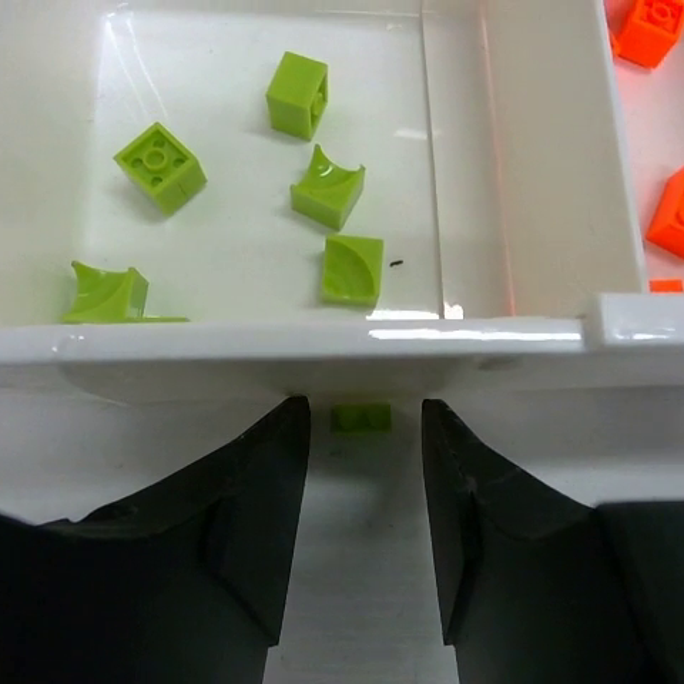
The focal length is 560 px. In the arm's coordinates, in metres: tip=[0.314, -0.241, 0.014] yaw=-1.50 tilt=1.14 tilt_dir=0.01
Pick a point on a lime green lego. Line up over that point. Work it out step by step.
Lime green lego: at (157, 163)
Spot straight below the gripper: (371, 410)
Error right in the picture ≈ -0.058 m
Error up in the picture ≈ 0.066 m
Picture right, in the arm's axes = (cos(yaw), sin(yaw)) = (cos(-1.50), sin(-1.50)) = (0.071, -0.997)
Picture up, in the arm's axes = (-sin(yaw), cos(yaw)) = (0.997, 0.071)
Move = error right · picture right + error up · picture up = -0.058 · (0.071, -0.997) + 0.066 · (0.997, 0.071) = (0.062, 0.063) m
Target = tip + move = (0.314, -0.241) + (0.062, 0.063) = (0.376, -0.178) m
Length of the move = √(0.062² + 0.063²) = 0.088 m
Lined up before moving (within 0.02 m)? 0.088 ≥ 0.02, so no
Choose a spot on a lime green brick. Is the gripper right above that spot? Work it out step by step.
Lime green brick: at (325, 195)
Spot straight below the gripper: (371, 410)
Error right in the picture ≈ -0.013 m
Error up in the picture ≈ 0.059 m
Picture right, in the arm's axes = (cos(yaw), sin(yaw)) = (cos(-1.50), sin(-1.50)) = (0.071, -0.997)
Picture up, in the arm's axes = (-sin(yaw), cos(yaw)) = (0.997, 0.071)
Move = error right · picture right + error up · picture up = -0.013 · (0.071, -0.997) + 0.059 · (0.997, 0.071) = (0.058, 0.017) m
Target = tip + move = (0.314, -0.241) + (0.058, 0.017) = (0.372, -0.224) m
Length of the move = √(0.058² + 0.017²) = 0.060 m
Lined up (within 0.02 m)? 0.060 ≥ 0.02, so no
